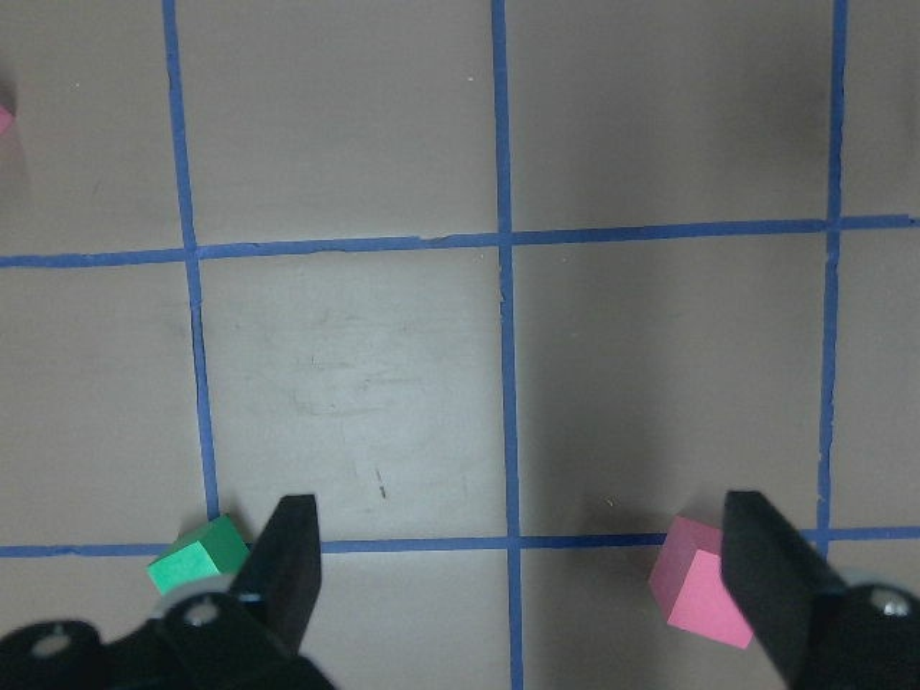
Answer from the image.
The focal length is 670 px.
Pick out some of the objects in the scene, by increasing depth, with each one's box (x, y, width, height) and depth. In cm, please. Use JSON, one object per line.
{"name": "pink block", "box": [650, 516, 103, 132], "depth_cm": 46.5}
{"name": "green block", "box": [148, 516, 101, 78], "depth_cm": 50.3}

